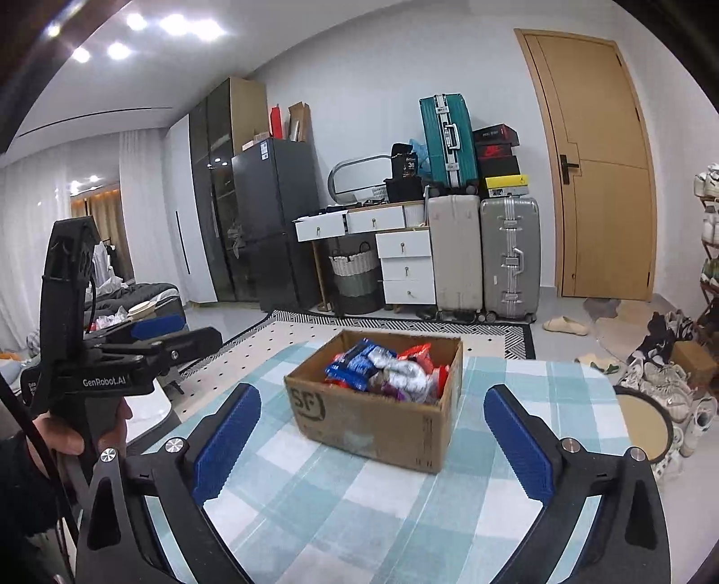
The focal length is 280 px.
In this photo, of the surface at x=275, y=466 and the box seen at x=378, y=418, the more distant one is the surface at x=275, y=466.
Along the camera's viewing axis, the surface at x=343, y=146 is 2.27 m out.
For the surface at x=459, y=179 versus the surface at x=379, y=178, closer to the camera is the surface at x=459, y=179.
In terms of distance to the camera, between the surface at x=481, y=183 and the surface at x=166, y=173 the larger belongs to the surface at x=166, y=173.
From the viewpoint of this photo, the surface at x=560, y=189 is 1.65 m away.
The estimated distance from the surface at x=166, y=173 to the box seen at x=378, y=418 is 4.52 m.
